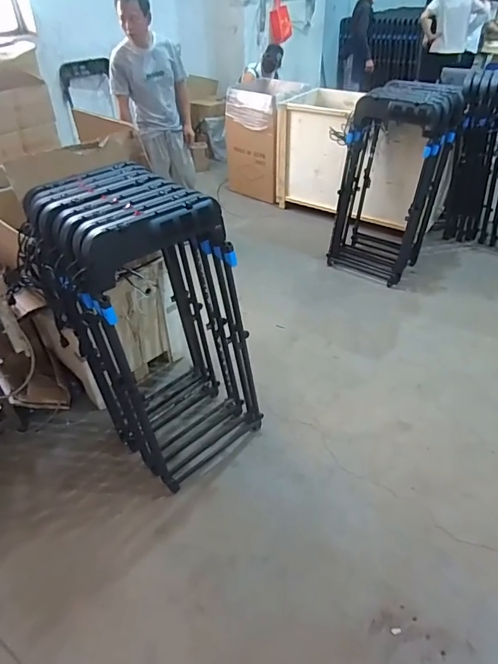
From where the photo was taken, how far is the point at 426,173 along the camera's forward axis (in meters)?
2.59

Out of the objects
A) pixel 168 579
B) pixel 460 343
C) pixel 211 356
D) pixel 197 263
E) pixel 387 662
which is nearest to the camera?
pixel 387 662

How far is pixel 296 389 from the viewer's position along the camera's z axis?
7.065 ft

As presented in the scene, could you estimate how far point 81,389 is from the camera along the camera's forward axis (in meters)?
2.16

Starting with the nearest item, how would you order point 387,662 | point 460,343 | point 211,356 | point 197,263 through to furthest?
point 387,662 → point 197,263 → point 211,356 → point 460,343

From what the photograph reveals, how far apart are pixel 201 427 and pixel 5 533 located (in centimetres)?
84.8

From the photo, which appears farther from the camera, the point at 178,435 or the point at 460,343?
the point at 460,343

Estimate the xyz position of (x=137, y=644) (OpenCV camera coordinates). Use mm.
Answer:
(-353, 988, 1387)

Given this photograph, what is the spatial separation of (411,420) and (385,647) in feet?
3.05

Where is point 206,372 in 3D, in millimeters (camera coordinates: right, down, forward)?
(-208, 199, 2134)

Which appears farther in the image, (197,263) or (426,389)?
(426,389)

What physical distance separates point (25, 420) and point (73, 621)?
3.026ft

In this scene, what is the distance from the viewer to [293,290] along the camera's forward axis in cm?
275.9

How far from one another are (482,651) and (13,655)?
1.45 meters

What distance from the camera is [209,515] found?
1.68 metres

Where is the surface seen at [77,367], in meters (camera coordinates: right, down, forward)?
(-0.812, 0.165, 2.061)

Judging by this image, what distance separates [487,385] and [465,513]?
757 millimetres

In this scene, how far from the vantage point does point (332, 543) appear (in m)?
1.59

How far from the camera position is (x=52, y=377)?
2.15 metres

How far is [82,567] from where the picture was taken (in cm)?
156.8

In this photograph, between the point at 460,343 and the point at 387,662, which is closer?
the point at 387,662

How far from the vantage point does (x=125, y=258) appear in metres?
1.36

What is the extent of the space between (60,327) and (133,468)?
28.45 inches
